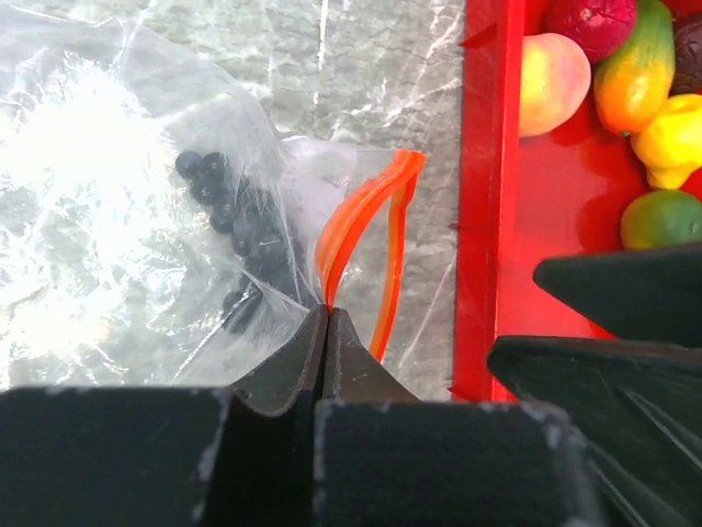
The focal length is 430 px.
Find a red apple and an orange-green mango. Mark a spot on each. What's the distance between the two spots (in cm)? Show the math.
Red apple: at (592, 22), depth ≈ 32.9 cm
Orange-green mango: at (635, 71), depth ≈ 35.6 cm
Gap across the image ≈ 5.8 cm
Depth gap = 35.6 - 32.9 = 2.7 cm
Distance = √(gap across the image² + depth gap²) = √(5.8² + 2.7²) = 6.4 cm
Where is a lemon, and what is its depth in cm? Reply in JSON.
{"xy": [679, 136], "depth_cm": 38.0}
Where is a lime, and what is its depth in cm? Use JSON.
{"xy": [660, 220], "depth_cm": 39.5}
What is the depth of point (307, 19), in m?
0.308
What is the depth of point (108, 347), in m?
0.288
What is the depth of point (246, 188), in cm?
30.7
